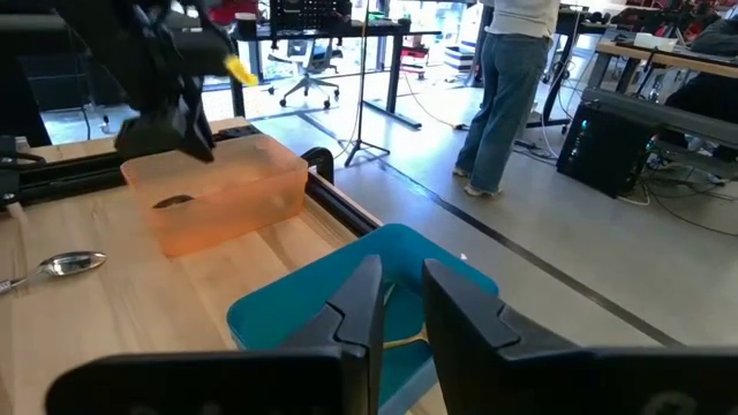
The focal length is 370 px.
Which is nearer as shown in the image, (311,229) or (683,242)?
(311,229)

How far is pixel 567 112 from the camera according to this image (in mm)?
3221

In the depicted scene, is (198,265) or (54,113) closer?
(198,265)

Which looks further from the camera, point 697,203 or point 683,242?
point 697,203

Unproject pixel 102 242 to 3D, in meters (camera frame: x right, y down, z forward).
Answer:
(-0.299, 0.038, 0.403)

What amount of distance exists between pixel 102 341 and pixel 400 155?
248.3 cm

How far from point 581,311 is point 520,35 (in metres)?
1.25

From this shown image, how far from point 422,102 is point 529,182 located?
1.62 m

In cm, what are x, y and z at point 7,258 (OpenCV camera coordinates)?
(-36.9, 5.1, 37.1)

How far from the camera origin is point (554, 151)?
2911 mm

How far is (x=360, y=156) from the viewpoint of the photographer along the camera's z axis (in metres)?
2.63

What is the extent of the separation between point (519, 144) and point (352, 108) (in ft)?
4.86

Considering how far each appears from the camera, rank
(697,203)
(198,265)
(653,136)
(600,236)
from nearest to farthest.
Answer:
(198,265), (600,236), (653,136), (697,203)

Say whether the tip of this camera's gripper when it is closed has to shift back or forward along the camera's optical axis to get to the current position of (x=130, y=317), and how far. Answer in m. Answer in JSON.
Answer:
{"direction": "forward", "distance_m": 0.217}

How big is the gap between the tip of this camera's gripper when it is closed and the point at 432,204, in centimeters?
208.5

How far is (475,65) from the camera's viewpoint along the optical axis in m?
4.21

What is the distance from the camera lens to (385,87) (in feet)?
12.06

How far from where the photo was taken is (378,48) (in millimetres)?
3655

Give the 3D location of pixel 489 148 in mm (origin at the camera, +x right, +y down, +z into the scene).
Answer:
(646, -342, 2129)

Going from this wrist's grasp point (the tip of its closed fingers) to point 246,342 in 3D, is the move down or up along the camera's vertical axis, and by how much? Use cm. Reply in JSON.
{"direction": "down", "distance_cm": 8.1}

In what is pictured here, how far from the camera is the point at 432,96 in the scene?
3942 mm

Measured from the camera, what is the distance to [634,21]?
266.4cm

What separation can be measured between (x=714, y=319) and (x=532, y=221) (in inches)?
33.93

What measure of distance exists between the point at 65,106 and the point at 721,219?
170.04 inches

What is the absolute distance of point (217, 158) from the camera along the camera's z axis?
49.3 cm

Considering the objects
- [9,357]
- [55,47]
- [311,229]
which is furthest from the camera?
[55,47]

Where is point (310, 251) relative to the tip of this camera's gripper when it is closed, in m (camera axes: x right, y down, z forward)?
(-0.084, 0.031, 0.314)
